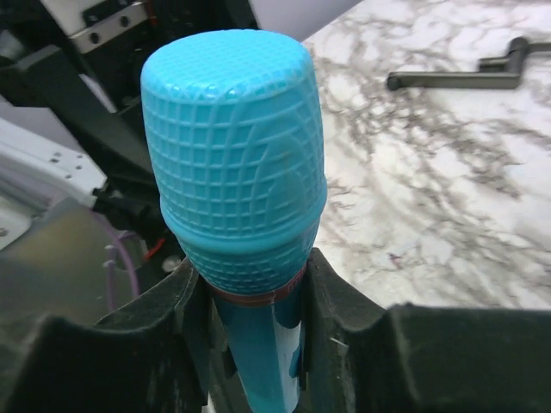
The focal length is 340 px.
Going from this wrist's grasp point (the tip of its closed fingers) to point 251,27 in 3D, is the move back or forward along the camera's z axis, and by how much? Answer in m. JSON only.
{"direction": "forward", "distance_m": 0.069}

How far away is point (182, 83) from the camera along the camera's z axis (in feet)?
0.214

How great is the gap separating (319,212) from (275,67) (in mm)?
39

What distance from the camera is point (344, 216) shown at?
49.2 centimetres

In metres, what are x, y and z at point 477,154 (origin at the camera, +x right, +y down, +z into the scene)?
(0.279, -0.076, 0.468)

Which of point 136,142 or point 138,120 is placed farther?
point 138,120

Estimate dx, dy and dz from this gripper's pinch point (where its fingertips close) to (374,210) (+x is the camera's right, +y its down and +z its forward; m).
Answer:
(0.143, -0.018, 0.331)

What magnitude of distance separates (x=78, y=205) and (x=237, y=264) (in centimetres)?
76.5

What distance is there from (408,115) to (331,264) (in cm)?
27.7

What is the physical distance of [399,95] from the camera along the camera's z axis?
1.872ft

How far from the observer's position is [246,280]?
0.093m

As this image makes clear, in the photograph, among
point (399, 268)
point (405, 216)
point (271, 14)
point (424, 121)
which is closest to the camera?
point (399, 268)

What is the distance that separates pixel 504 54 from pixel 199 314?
2.140 feet

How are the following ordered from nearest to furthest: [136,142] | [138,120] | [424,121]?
[136,142], [138,120], [424,121]

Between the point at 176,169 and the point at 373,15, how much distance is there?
30.80 inches

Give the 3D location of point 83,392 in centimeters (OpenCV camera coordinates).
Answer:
(-2.7, 2.5, 4.6)

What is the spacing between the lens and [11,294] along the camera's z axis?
2.157 feet

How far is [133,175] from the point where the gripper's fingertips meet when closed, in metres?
0.106

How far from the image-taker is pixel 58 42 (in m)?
0.184

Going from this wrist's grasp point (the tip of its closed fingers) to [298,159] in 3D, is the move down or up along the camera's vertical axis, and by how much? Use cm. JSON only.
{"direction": "up", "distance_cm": 3.0}

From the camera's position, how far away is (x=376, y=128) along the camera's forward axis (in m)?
0.552

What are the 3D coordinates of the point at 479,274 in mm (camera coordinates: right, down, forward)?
(236, 76, 392)

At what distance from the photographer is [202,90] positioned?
6.4 centimetres

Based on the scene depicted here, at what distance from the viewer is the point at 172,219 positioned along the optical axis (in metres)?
0.087

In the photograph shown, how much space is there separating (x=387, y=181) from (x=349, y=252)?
12.4 cm

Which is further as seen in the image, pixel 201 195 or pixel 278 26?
pixel 278 26

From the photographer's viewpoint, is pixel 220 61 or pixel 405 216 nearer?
pixel 220 61
